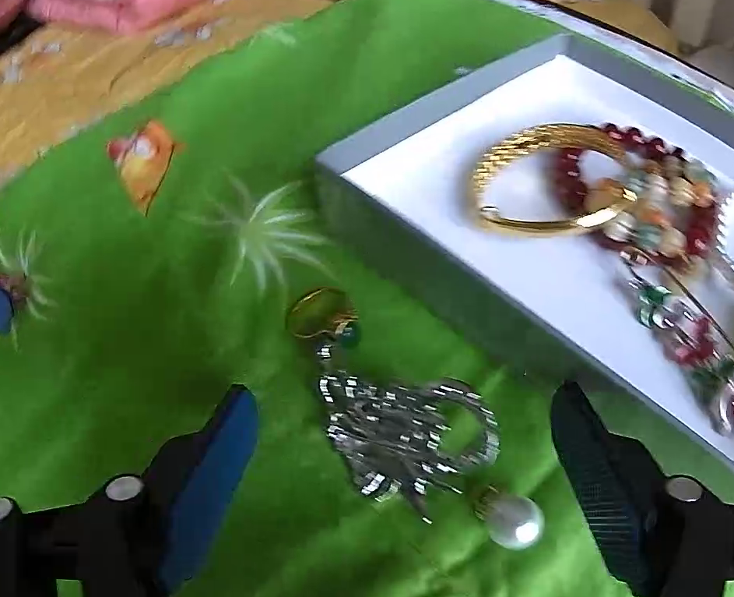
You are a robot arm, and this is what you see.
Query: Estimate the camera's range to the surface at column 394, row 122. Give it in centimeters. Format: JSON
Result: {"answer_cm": 16.4}
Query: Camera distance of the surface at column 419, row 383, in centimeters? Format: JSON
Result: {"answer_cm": 13.6}
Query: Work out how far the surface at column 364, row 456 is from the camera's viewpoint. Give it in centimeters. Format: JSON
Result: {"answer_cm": 12.1}
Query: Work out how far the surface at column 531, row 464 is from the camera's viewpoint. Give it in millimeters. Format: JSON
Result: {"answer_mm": 120}
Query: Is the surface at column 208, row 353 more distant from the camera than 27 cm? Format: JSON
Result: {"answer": false}
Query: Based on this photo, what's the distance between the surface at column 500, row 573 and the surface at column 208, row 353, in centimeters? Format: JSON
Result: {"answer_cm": 10.5}
